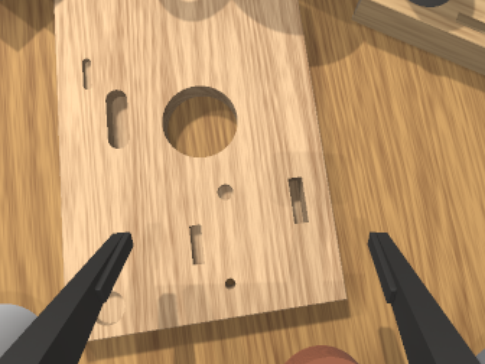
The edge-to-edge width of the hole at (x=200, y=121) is 4.1 centimetres.
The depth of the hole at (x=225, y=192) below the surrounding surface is 0.5 centimetres.
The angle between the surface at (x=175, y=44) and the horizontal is 0 degrees.
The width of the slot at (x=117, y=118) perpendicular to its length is 1.1 centimetres.
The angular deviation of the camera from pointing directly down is 8 degrees.
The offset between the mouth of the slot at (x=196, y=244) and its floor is 0.6 centimetres.
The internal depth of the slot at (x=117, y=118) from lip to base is 1.0 centimetres.
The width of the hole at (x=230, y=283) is 0.5 centimetres.
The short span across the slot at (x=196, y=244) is 0.6 centimetres.
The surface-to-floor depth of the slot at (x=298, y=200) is 1.5 centimetres.
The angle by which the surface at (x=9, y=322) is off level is 87 degrees.
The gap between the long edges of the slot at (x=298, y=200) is 0.8 centimetres.
